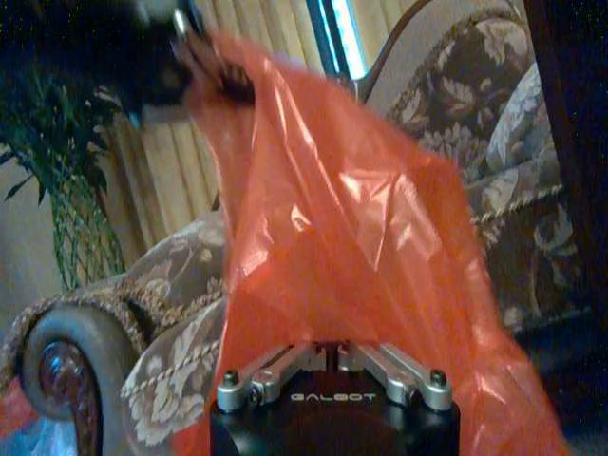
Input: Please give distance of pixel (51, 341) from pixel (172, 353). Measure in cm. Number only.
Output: 37.3
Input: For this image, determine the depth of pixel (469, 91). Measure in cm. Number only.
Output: 116.0
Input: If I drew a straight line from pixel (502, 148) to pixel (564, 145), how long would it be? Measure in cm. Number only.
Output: 75.6
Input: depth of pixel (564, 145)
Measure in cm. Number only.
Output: 27.0
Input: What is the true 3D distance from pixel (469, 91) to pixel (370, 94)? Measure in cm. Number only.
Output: 49.1
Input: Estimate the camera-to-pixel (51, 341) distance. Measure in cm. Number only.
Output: 79.9
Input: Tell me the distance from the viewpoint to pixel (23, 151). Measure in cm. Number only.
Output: 157.8
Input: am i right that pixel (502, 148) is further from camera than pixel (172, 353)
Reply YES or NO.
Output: YES.
